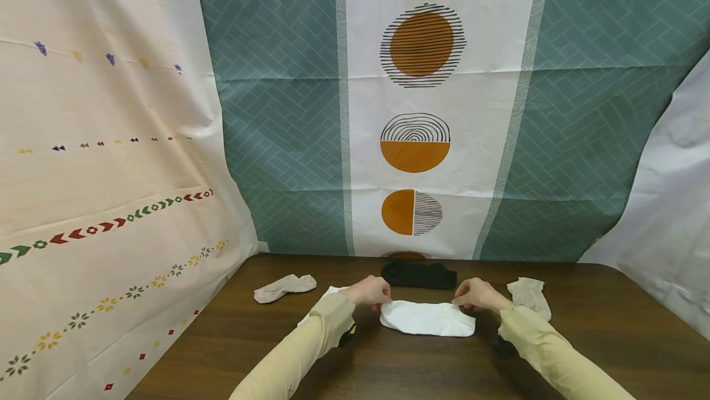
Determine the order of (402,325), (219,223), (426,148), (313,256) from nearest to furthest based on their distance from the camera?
(402,325) < (426,148) < (219,223) < (313,256)

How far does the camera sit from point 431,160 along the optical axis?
586mm

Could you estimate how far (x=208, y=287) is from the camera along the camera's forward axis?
64.0cm

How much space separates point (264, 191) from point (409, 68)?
44.8cm

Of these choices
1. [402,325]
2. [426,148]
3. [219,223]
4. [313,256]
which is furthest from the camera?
[313,256]

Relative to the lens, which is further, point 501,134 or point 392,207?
point 392,207

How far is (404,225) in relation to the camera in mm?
677

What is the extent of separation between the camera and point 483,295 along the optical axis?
1.544 ft

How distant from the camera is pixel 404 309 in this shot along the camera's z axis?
21.30 inches

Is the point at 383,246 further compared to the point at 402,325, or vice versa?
the point at 383,246

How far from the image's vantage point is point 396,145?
0.59 metres

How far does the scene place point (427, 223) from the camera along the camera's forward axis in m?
0.68

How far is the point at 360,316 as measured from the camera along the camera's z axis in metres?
0.55

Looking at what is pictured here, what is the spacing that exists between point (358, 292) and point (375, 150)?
34.8 centimetres

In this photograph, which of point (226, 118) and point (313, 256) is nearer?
point (226, 118)

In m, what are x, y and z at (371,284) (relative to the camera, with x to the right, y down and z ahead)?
(0.024, 0.173, 0.490)

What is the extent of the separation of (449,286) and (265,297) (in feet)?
1.41

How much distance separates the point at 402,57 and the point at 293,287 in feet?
2.00

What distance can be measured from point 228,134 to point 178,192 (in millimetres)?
174

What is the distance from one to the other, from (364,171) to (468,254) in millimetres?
384

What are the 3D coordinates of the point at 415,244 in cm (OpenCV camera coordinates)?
(15.2, 13.0, 70.6)

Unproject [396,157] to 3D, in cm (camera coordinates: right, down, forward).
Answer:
(8.7, -11.1, 60.1)

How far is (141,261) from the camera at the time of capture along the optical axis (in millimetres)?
500
